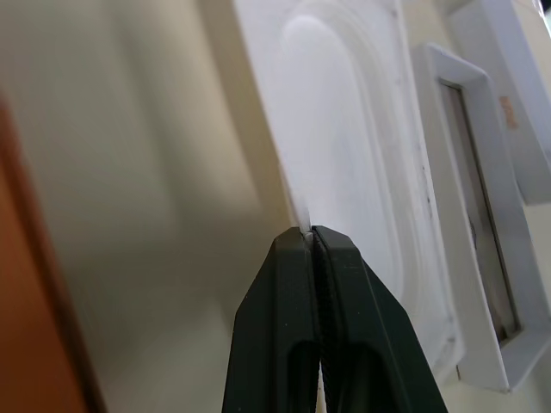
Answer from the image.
Of the spot at pixel (208, 37) and the spot at pixel (488, 148), the one farther from the camera is the spot at pixel (488, 148).
How much farther the spot at pixel (477, 52) is than the spot at pixel (184, 130) from the camera: 18.4 cm.
The distance between the camera and the spot at pixel (73, 140) comes out to 8.5 cm.
By my estimate, the spot at pixel (531, 331) is 25.5 cm from the camera.
In this image, the depth of the spot at pixel (131, 189) is roughly 9.2 cm.
The spot at pixel (531, 331) lies at a distance from the spot at pixel (208, 37) of about 29.9 cm.
